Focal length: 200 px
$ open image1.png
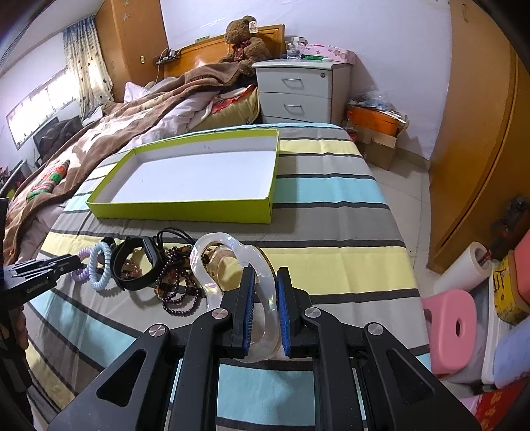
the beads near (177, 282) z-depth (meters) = 0.165
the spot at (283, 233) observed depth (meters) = 0.194
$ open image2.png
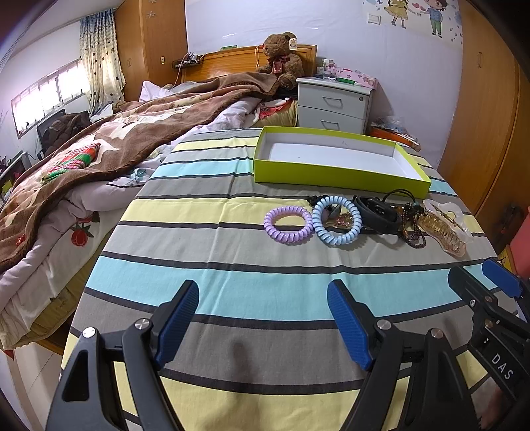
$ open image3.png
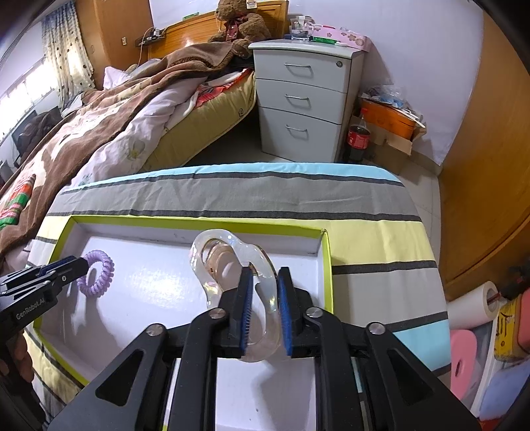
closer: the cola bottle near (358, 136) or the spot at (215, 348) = spot at (215, 348)
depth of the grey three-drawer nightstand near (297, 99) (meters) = 0.705
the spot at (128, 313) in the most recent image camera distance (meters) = 0.134
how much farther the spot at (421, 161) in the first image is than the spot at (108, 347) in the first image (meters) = 0.903
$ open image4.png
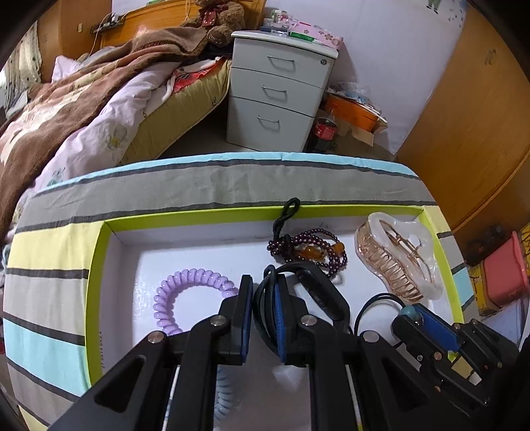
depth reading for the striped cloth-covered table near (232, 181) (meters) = 0.178
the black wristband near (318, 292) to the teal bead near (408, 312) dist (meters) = 0.084
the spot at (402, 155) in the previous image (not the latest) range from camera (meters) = 0.809
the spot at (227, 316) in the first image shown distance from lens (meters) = 0.071
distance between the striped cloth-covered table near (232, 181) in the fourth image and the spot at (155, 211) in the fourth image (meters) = 0.073
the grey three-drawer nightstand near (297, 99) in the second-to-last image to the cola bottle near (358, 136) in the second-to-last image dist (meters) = 0.309
